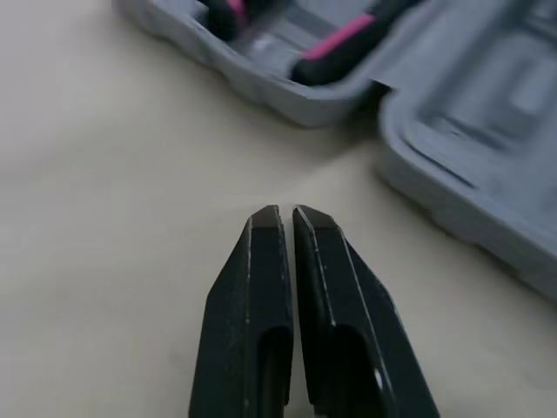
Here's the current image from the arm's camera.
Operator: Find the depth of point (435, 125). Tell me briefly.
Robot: Relative to the camera, point (435, 125) sits at a depth of 0.111 m.
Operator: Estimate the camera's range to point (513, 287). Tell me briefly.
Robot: In camera coordinates, point (513, 287) has a depth of 0.098 m.
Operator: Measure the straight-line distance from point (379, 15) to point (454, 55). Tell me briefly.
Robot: The straight-line distance between point (379, 15) and point (454, 55) is 0.032 m.
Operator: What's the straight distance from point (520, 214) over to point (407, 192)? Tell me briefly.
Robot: From point (520, 214) to point (407, 192) it is 0.030 m.
